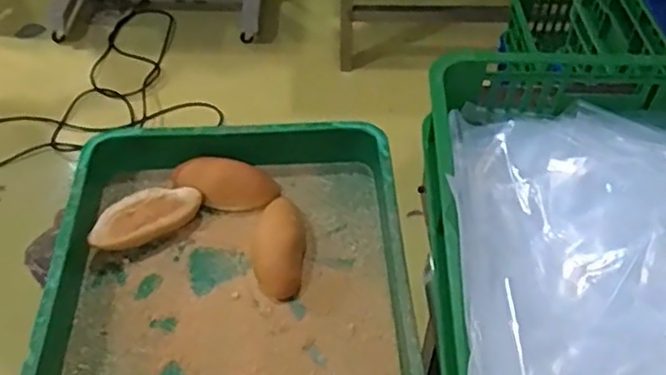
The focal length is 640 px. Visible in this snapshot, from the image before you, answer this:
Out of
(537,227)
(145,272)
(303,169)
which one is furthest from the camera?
(303,169)

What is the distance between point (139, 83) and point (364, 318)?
1.726 m

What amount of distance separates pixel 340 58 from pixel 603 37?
1.284 meters

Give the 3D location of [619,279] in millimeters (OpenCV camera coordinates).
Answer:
(266, 86, 599)

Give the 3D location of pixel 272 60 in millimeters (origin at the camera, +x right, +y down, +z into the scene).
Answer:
(-222, -467, 2365)

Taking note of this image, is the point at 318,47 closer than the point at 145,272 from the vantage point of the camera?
No

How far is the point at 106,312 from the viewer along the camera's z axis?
0.798m

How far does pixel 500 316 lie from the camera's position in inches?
22.50

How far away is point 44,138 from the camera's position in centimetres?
206.3

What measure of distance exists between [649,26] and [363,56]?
4.684 ft

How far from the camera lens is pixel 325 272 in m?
0.837

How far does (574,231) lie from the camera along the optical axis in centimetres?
63.7

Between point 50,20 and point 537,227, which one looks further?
point 50,20

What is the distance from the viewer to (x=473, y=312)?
57.0cm

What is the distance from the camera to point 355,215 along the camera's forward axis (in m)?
0.907

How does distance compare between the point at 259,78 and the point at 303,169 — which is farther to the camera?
the point at 259,78

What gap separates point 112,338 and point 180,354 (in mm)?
86

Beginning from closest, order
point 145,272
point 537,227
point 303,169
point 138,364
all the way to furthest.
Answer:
point 537,227
point 138,364
point 145,272
point 303,169

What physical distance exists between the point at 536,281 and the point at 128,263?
1.720ft

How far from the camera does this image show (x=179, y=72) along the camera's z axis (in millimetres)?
2329

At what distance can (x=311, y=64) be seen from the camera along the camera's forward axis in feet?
7.632

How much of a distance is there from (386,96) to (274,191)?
1388mm

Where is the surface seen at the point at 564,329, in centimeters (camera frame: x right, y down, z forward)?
(20.6, 12.6, 57.1)
